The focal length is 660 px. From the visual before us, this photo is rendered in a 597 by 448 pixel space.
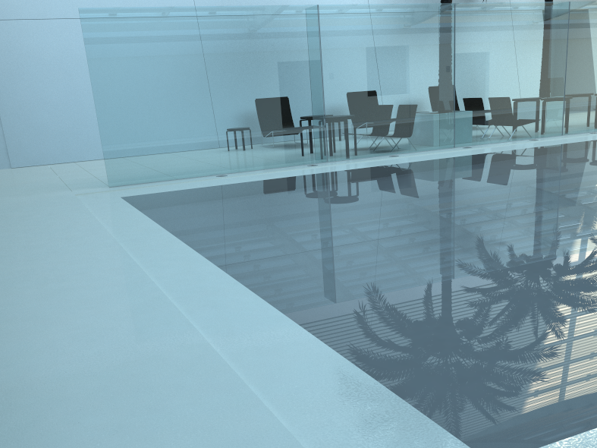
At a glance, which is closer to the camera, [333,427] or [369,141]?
[333,427]

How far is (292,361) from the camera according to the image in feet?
11.2

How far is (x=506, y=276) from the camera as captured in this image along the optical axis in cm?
469

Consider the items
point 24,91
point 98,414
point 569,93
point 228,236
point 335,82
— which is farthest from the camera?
point 24,91

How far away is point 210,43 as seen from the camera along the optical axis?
11.4 m

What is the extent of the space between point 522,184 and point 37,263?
19.7 ft

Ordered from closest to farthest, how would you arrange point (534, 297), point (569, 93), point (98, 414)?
point (98, 414), point (534, 297), point (569, 93)

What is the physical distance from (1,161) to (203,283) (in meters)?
12.7

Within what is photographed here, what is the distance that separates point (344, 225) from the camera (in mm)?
6917

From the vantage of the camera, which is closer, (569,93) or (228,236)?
(228,236)

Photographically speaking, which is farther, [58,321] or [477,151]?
[477,151]

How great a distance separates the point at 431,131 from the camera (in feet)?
43.7

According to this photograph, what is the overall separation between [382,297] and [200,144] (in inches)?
304

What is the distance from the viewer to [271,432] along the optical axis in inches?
102

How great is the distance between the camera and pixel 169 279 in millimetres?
5179

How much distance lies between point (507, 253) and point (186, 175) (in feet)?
23.9

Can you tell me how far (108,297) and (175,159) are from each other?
6923mm

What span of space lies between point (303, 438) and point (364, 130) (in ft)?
34.7

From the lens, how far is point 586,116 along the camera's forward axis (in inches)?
584

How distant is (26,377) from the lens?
338 centimetres

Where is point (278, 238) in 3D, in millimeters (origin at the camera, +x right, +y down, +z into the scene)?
(-198, 143, 6526)

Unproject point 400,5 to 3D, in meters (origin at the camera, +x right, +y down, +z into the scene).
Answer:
(1.86, -3.90, 12.68)

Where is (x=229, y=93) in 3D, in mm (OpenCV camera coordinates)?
(-1150, -2160, 11660)
